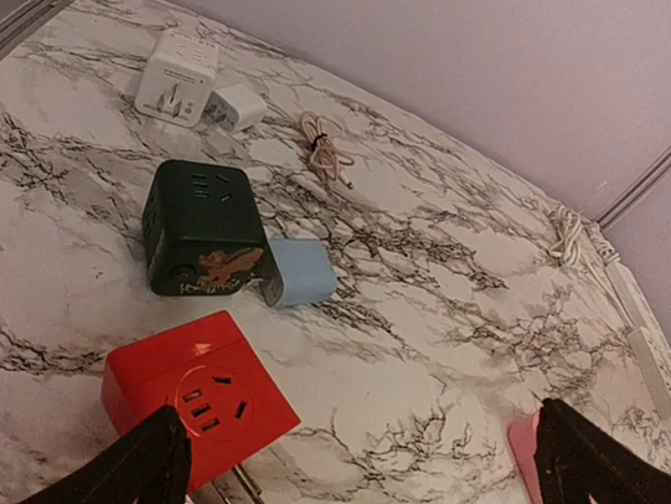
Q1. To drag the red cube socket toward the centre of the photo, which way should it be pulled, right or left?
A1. right

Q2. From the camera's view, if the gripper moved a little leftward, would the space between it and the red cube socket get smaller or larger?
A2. smaller

